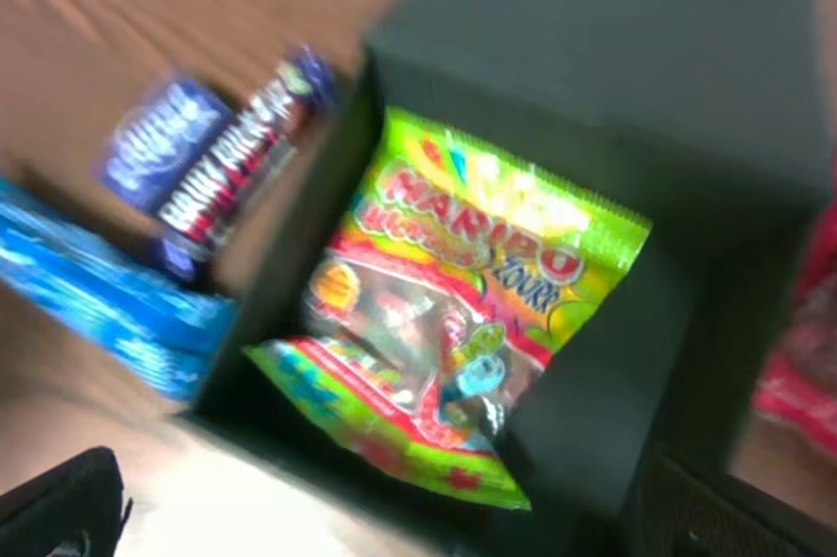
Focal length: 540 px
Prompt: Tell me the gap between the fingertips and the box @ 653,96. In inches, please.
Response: roughly 9 inches

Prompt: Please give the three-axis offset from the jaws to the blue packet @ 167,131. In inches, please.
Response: left 5 inches, up 1 inch, forward 10 inches

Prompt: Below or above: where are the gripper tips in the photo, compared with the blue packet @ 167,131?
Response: below

